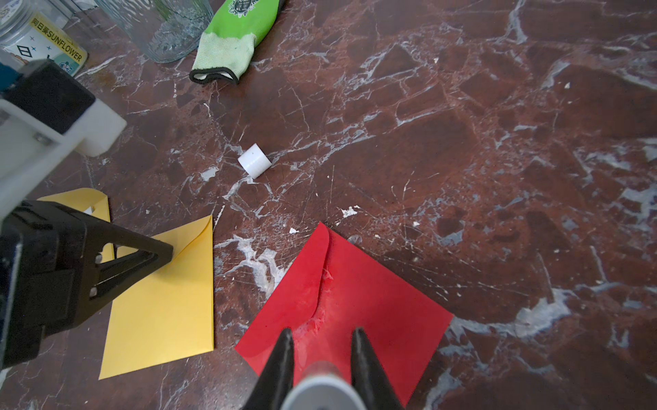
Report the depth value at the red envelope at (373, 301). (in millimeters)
162mm

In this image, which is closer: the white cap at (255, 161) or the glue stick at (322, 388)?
the glue stick

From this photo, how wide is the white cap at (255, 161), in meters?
0.02m

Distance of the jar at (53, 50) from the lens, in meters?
0.38m

